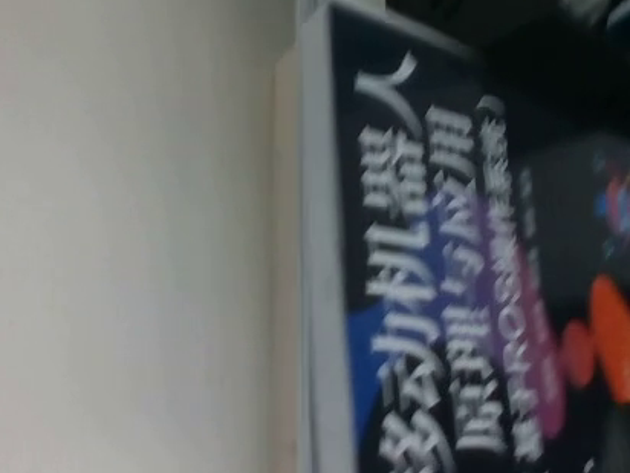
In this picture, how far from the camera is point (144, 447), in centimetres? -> approx. 30.1 centimetres
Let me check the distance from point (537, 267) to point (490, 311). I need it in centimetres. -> approx. 4.2 centimetres
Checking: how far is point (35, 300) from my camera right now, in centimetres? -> approx. 29.4 centimetres
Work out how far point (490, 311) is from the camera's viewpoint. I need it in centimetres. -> approx. 34.9 centimetres
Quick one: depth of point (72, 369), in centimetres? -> approx. 29.4 centimetres
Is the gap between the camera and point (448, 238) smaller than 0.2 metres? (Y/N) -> N
